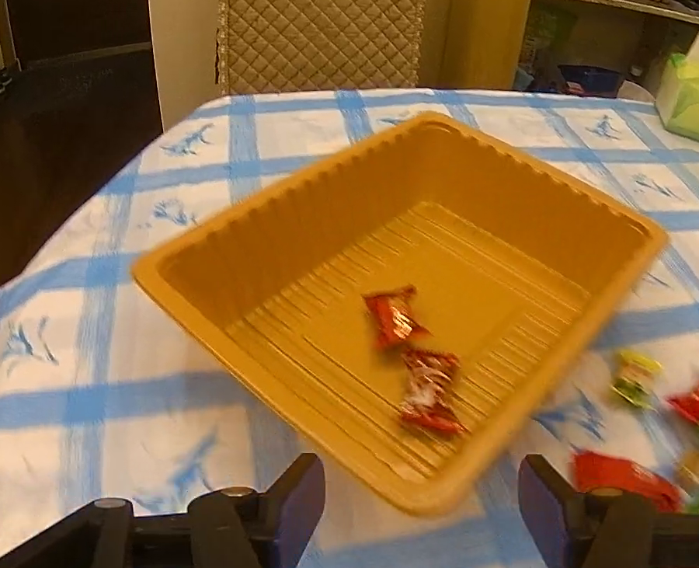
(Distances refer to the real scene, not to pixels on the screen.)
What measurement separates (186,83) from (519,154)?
3.860 ft

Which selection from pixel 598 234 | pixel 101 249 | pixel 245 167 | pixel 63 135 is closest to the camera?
pixel 598 234

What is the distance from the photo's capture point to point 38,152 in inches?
78.16

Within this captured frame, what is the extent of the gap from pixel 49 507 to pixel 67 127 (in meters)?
2.227

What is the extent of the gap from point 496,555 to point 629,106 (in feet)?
1.999

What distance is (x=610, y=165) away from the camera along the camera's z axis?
53.7cm

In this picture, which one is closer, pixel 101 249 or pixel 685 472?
pixel 685 472

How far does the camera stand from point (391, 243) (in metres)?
0.425

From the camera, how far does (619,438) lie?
305 millimetres

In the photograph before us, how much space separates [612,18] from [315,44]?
0.826m

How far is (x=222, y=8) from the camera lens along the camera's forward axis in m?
1.040

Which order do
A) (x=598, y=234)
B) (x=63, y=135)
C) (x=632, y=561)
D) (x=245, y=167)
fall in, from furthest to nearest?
1. (x=63, y=135)
2. (x=245, y=167)
3. (x=598, y=234)
4. (x=632, y=561)

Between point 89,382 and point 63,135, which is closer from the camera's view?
point 89,382

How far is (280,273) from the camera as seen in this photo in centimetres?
37.9

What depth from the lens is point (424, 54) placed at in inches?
55.09

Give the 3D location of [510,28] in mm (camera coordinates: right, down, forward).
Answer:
(298, -502, 1021)

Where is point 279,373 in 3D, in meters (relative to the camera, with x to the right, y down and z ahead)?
(-0.042, 0.052, 0.337)

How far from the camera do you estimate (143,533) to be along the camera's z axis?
0.087m

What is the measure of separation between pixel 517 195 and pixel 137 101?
223.1cm

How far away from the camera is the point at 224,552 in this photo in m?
0.077

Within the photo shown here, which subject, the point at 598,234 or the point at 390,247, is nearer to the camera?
the point at 598,234

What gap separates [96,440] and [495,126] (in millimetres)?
478

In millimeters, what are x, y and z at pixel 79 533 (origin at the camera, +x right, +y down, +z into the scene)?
(-46, 40, 83)
